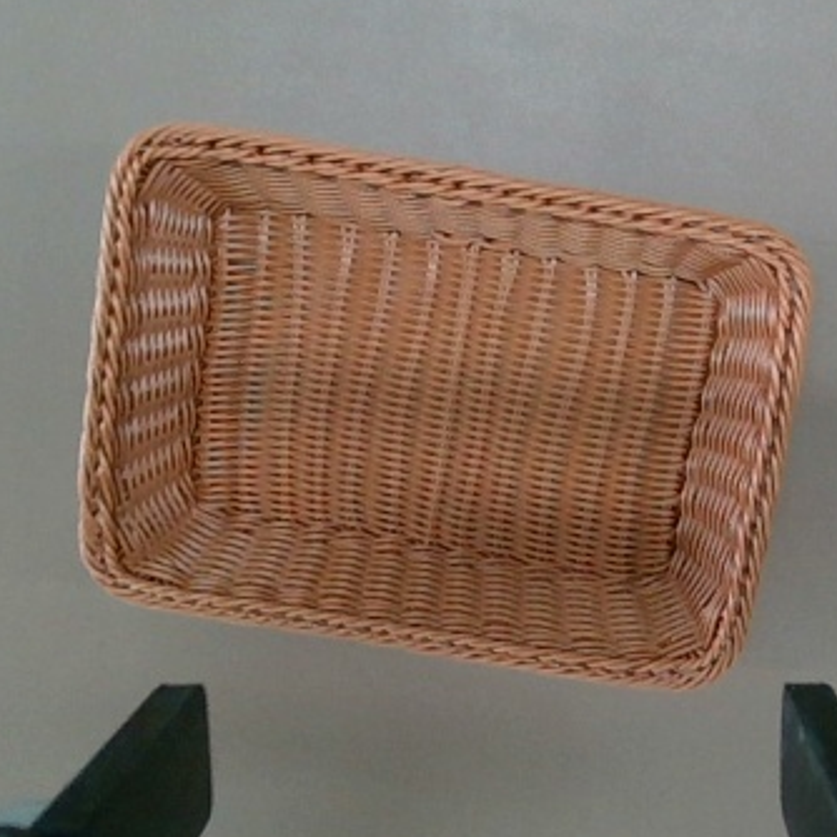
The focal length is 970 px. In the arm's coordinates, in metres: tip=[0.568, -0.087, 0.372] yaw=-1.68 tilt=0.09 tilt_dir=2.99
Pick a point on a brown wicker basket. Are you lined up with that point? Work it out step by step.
Brown wicker basket: at (442, 409)
Where the gripper would land: (542, 333)
Error right in the picture ≈ -0.057 m
Error up in the picture ≈ -0.041 m
Picture right, in the arm's axes = (cos(yaw), sin(yaw)) = (cos(-1.68), sin(-1.68)) = (-0.109, -0.994)
Picture up, in the arm's axes = (-sin(yaw), cos(yaw)) = (0.994, -0.109)
Move = error right * picture right + error up * picture up = -0.057 * (-0.109, -0.994) + (-0.041) * (0.994, -0.109) = (-0.035, 0.061) m
New position = tip + move = (0.568, -0.087) + (-0.035, 0.061) = (0.533, -0.026) m
Length of the move = sqrt((-0.035)^2 + 0.061^2) = 0.070 m
Lined up (within 0.02 m)? 0.070 >= 0.02, so no
